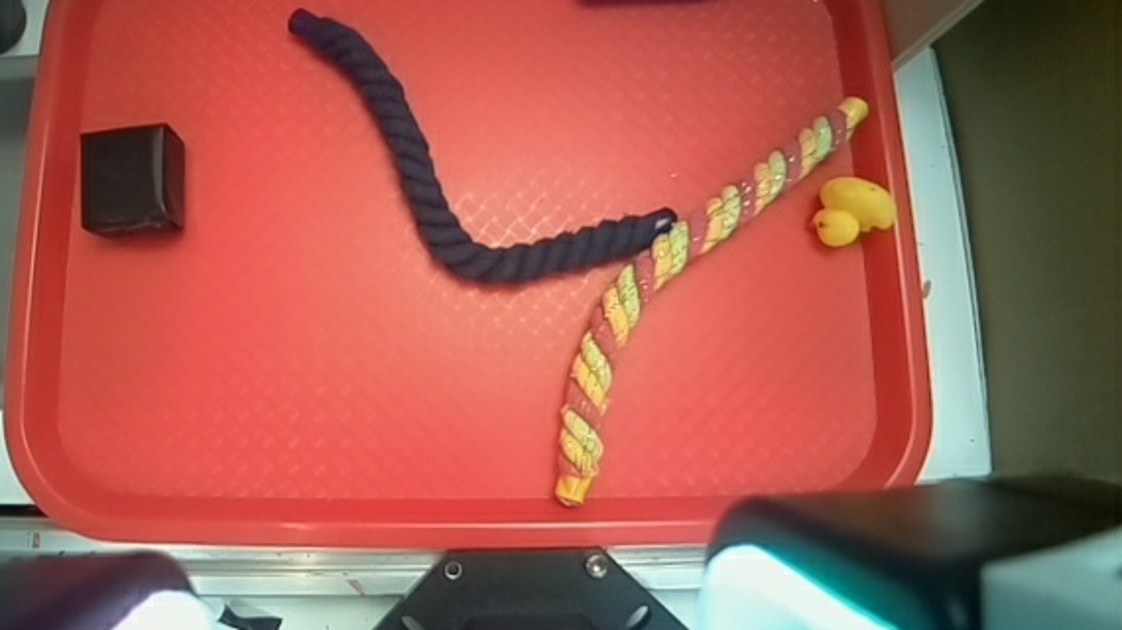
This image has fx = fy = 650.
Input: If both sat the same distance from one lamp, which of the black box at pixel (132, 178) or the red tray at pixel (266, 402) would cast the larger shadow? Answer in JSON.
Output: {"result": "the red tray"}
Input: Suppose the black box at pixel (132, 178) gets the label 'larger item' and the red tray at pixel (266, 402) gets 'smaller item'. Is that labeling mistaken? Answer in JSON.
Output: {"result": "yes"}
